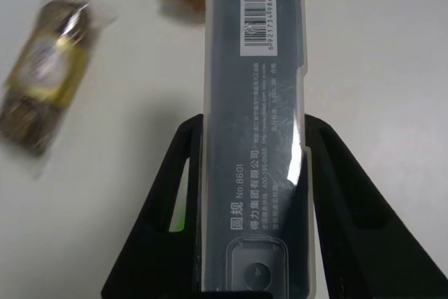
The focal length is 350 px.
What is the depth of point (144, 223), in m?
0.074
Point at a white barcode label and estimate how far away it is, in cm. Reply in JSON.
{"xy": [257, 19], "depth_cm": 10.4}
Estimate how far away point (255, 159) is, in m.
0.096
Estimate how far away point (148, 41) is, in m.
0.269
